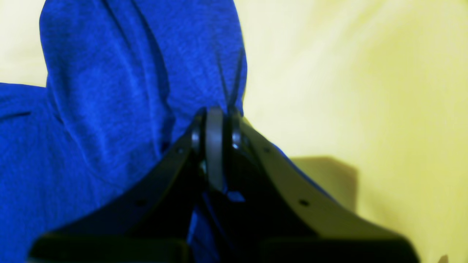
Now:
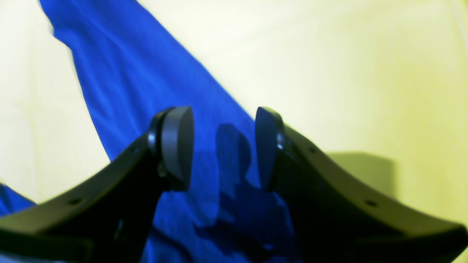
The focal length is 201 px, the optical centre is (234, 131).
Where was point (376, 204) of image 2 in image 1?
on the gripper
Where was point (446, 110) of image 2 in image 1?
out of view
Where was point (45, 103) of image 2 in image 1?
out of view
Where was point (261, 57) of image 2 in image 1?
out of view
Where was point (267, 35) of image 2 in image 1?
out of view
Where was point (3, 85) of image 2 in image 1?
out of view
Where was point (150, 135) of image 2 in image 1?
on the gripper
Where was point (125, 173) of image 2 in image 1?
on the gripper
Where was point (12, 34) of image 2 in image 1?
out of view
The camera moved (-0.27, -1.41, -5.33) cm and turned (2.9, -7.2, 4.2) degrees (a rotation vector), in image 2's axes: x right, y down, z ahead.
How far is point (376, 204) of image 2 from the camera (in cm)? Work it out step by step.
Match in image 1: it moves with the camera, so can't triangulate
Depth by eye ≈ 5.2 cm
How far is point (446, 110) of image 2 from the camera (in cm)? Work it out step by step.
Match in image 1: out of view, so can't triangulate
Depth by eye ≈ 12.0 cm
